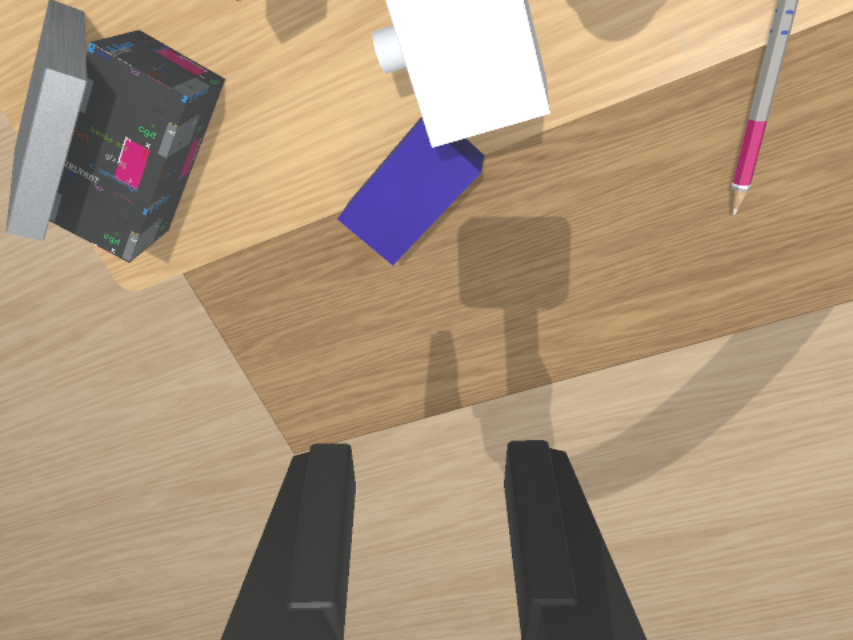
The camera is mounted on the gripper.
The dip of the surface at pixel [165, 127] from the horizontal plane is 0 degrees.
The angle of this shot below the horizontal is 60 degrees.
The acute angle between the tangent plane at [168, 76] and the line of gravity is 0 degrees.
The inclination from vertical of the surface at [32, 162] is 59 degrees.
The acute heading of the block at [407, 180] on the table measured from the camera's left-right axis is 49 degrees.
